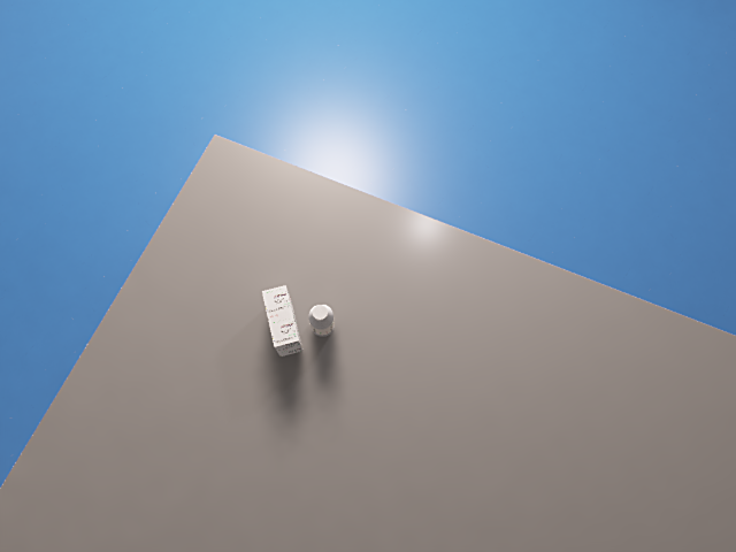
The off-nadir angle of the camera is 20 deg.
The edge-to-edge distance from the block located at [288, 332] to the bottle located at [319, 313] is 2.8 cm.
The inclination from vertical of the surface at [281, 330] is 90 deg.
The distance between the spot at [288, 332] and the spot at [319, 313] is 7.1 cm.
